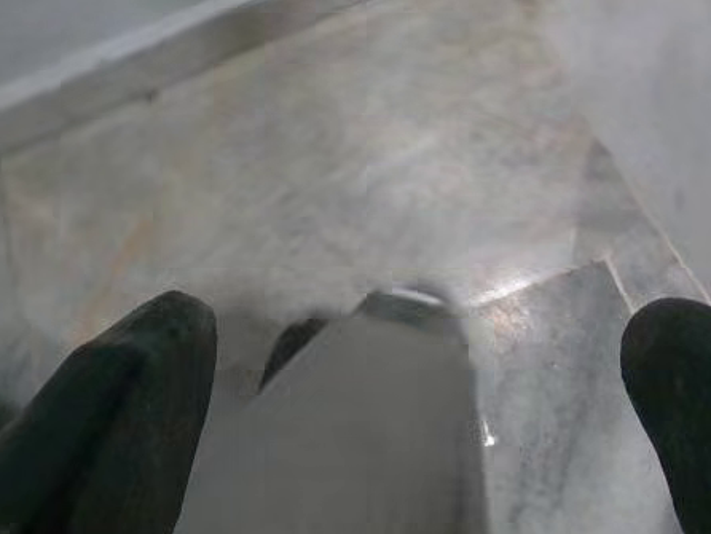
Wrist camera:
Operator: Give me the direct distance from the point at <490, 313> to the marble floor near <383, 166>. Use inches. Return JSON.
Robot: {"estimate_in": 7.1}
Operator: Using depth, how far is the point at <630, 362> from the point at <133, 404>? Use inches. Return JSON.
Robot: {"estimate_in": 2.9}
Operator: Please verify whether the lens is less than 10in from the marble floor near <383, 166>. Return JSON.
Robot: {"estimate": false}
